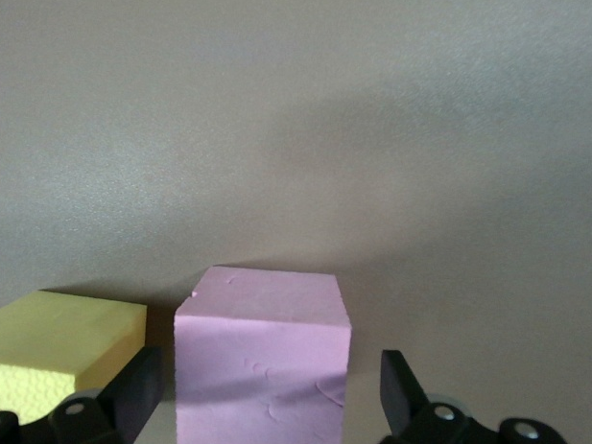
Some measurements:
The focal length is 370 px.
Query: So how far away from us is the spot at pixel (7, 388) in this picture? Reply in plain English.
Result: In this image, the depth of the spot at pixel (7, 388) is roughly 13.3 centimetres.
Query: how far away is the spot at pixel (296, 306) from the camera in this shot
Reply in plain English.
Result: In camera coordinates, the spot at pixel (296, 306) has a depth of 14.7 centimetres.
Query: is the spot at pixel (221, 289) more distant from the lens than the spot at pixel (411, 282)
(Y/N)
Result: N
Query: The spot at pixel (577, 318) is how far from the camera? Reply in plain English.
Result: The spot at pixel (577, 318) is at a depth of 19.1 centimetres.
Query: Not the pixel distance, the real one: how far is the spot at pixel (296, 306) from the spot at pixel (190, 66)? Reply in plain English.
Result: The 3D distance between the spot at pixel (296, 306) and the spot at pixel (190, 66) comes to 11.9 centimetres.
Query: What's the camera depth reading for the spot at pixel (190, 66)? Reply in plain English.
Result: The image puts the spot at pixel (190, 66) at a depth of 17.3 centimetres.
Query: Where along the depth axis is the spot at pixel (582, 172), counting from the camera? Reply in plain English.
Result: The distance between the lens and the spot at pixel (582, 172) is 17.8 centimetres.
